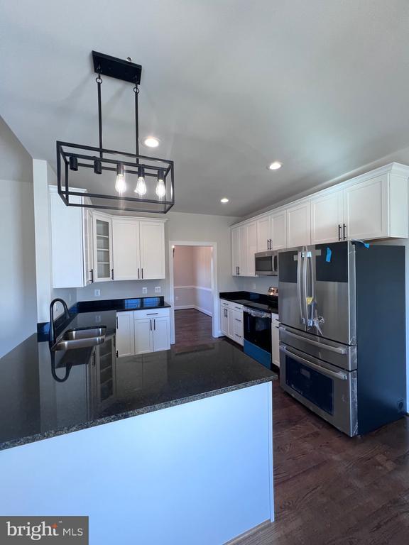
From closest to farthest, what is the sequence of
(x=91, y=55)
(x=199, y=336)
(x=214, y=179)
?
(x=91, y=55) < (x=214, y=179) < (x=199, y=336)

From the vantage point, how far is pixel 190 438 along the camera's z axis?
44.4 inches

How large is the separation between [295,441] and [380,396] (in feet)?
3.07

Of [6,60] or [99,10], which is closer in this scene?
[99,10]

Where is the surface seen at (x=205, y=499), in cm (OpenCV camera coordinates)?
(1, 119, 118)

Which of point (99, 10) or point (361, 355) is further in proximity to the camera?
point (361, 355)

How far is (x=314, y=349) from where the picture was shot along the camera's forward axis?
2.36 meters

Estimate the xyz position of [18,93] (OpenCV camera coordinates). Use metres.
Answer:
(-1.18, -1.14, 1.43)

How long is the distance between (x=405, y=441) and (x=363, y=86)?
9.39ft

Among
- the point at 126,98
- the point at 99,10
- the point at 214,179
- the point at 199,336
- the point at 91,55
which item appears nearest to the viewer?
the point at 99,10

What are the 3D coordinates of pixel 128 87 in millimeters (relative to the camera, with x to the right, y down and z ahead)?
(-473, -1157, 1410)

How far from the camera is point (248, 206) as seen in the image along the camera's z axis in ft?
14.0

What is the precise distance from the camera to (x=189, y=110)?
1.63m

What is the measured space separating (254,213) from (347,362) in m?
3.42

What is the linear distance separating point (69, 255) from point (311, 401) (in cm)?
305

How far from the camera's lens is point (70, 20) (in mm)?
1018

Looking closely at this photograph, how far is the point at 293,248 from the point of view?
2.62 meters

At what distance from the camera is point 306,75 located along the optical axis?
1.34 metres

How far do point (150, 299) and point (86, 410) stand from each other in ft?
11.4

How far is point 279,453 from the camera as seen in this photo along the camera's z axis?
6.30 feet

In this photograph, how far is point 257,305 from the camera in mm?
4031

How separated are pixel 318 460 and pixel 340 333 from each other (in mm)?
1047
